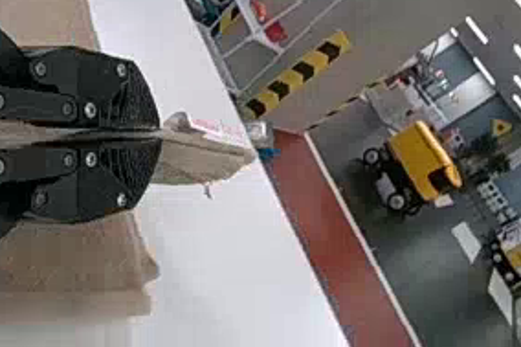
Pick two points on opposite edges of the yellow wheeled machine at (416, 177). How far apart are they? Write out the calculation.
Actual span: about 72.3 cm
Opposite edges: (394, 137), (429, 201)
Span in the image = sqrt((429 - 394)^2 + (201 - 137)^2) = 73 px
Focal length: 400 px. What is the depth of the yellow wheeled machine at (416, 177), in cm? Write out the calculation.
Distance = focal length * actual span / span in the image = 400 * 72.3 / 73 = 396.2 cm
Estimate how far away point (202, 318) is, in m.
0.316
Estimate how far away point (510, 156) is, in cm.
1238.9
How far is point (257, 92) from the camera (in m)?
2.460
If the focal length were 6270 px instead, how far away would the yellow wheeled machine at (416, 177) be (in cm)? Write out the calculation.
Distance = focal length * actual span / span in the image = 6270 * 72.3 / 73 = 6209.9 cm
